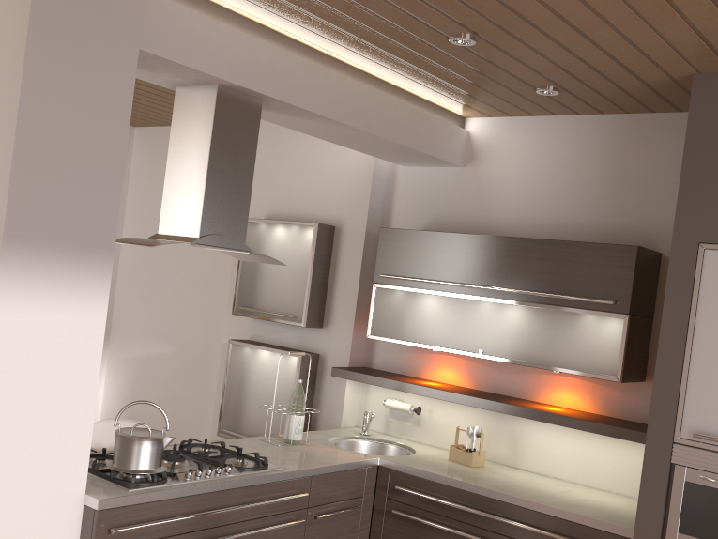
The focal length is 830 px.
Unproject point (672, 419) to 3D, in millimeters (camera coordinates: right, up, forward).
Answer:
(1196, -571, 3157)

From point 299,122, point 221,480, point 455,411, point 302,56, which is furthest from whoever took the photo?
point 455,411

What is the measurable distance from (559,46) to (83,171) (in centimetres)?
176

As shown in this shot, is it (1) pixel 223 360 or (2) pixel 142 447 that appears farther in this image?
(1) pixel 223 360

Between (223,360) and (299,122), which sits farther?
(223,360)

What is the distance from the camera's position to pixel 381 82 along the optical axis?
155 inches

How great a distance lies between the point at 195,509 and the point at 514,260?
1850 mm

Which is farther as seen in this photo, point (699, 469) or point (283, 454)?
point (283, 454)

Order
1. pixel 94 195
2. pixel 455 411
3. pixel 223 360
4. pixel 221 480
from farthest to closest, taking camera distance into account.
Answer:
1. pixel 223 360
2. pixel 455 411
3. pixel 221 480
4. pixel 94 195

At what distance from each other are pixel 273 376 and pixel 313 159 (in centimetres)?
131

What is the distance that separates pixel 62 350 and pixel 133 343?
11.5ft

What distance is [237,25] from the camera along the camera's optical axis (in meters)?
3.22

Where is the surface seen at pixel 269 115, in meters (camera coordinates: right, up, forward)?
(-0.40, 0.69, 3.76)

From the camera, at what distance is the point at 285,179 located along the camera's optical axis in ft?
16.8

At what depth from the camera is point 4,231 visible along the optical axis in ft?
8.27

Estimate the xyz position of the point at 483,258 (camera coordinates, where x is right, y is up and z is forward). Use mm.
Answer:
(607, 52, 4048)

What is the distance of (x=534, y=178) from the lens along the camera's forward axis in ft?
14.0

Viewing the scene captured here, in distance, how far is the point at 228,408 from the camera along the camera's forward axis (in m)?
5.04

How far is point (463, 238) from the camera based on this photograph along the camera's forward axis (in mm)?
4133

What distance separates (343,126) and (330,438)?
165 cm

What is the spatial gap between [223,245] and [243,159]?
0.36 metres

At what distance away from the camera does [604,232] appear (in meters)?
4.02

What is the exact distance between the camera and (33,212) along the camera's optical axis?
2590mm
